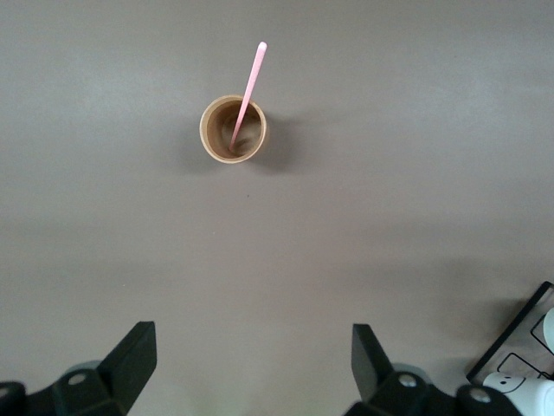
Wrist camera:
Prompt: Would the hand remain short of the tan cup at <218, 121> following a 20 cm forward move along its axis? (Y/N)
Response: Y

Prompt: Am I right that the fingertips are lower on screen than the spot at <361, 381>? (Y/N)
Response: N

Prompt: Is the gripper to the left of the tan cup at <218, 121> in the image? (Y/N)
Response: N

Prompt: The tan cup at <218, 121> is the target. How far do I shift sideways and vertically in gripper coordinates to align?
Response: left 7.0 cm and up 14.5 cm

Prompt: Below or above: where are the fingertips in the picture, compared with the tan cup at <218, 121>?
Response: below

